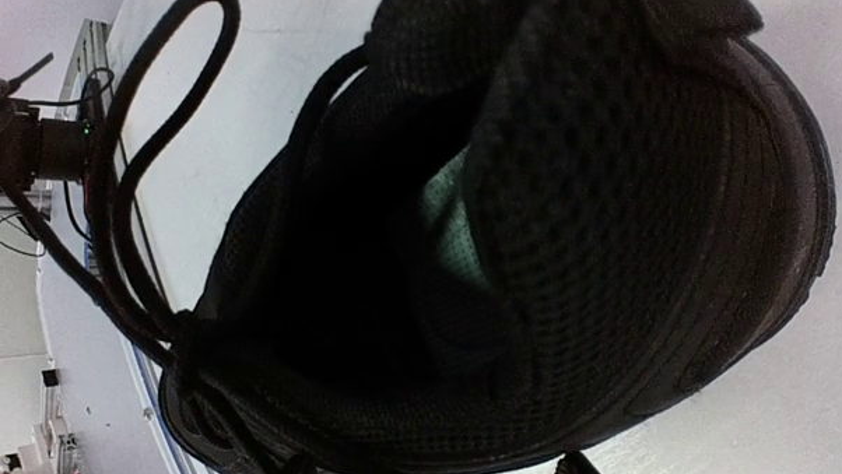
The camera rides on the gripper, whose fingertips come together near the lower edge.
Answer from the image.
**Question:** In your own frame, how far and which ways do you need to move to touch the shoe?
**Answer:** 6 millimeters to the right, 73 millimeters up, 27 millimeters back

